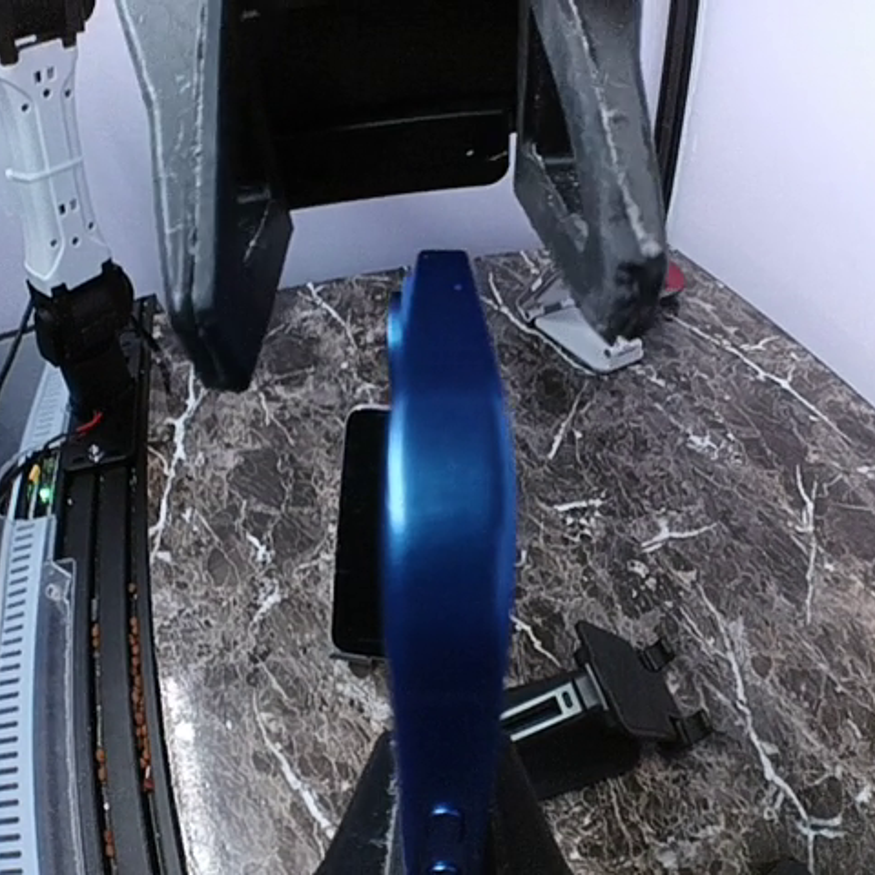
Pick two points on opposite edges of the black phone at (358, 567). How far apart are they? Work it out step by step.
True size ≈ 14.4 cm
Edge pixels: (357, 655), (361, 407)
Size in pixels = sqrt((361 - 357)^2 + (655 - 407)^2) = 248 px
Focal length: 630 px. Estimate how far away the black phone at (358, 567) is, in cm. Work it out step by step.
Depth = focal length * true size / size in pixels = 630 * 14.4 / 248 = 36.6 cm
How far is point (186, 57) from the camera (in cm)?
6.7
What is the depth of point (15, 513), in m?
0.438
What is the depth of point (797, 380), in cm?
59.7
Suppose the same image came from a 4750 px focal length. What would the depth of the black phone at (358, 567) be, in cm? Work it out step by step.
Depth = focal length * true size / size in pixels = 4750 * 14.4 / 248 = 275.8 cm
